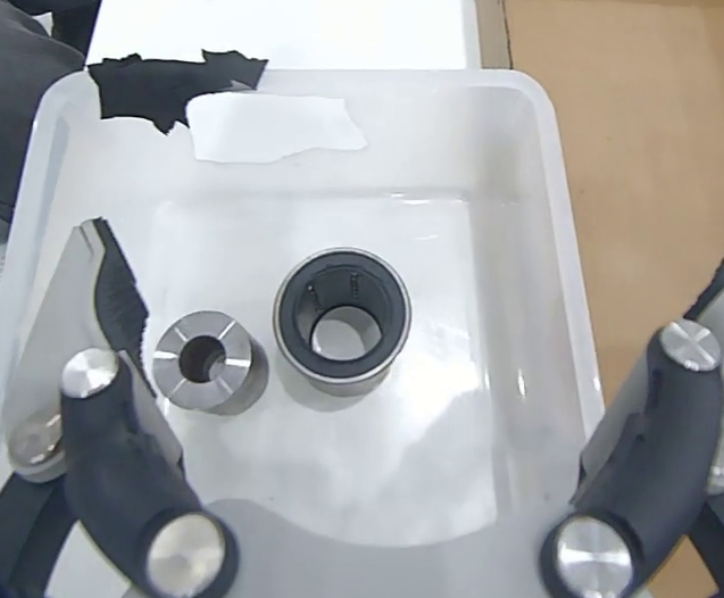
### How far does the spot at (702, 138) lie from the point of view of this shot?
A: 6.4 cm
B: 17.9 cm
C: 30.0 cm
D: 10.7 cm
C: 30.0 cm

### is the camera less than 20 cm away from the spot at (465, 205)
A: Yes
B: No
B: No

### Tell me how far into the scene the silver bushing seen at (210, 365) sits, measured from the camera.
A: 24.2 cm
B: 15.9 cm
A: 24.2 cm

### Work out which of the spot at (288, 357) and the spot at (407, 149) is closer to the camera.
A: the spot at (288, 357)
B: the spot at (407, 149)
A: the spot at (288, 357)

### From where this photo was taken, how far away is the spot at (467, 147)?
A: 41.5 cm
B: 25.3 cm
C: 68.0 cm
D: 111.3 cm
B: 25.3 cm

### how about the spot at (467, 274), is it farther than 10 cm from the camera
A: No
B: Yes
B: Yes

